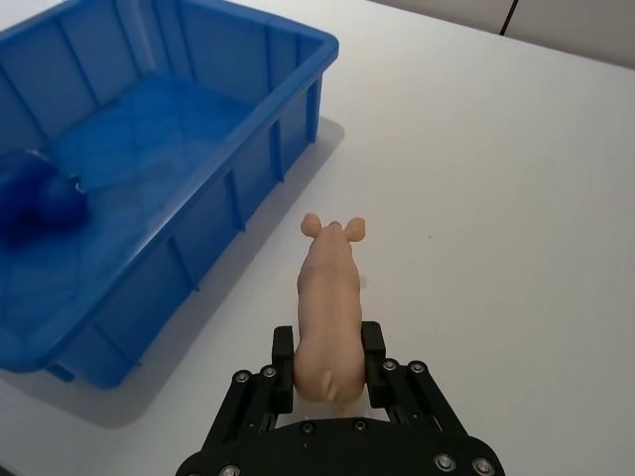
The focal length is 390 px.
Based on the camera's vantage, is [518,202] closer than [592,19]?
Yes

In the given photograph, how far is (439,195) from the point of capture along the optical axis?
0.885 feet

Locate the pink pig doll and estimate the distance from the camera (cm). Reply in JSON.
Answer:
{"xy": [330, 283], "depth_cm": 16.9}

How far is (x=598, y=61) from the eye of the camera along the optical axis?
381 millimetres

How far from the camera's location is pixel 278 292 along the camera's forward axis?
0.220 metres

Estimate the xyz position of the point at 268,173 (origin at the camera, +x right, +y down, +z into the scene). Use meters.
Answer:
(-0.030, -0.041, 0.244)

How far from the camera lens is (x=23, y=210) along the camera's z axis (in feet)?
0.693

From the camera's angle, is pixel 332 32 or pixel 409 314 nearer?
pixel 409 314

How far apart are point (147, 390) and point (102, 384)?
0.020m

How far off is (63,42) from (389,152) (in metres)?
0.233

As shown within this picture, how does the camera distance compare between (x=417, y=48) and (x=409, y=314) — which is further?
(x=417, y=48)

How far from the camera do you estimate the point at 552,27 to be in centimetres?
39.1

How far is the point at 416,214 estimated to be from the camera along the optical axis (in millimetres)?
258

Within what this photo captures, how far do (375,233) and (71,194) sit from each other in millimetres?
181

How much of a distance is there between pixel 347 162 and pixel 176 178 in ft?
0.395

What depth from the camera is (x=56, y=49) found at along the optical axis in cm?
25.1

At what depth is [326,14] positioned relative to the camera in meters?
0.413

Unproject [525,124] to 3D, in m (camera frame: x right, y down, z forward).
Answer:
(0.173, -0.094, 0.321)

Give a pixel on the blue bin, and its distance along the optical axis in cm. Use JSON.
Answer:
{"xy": [252, 164], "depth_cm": 21.5}
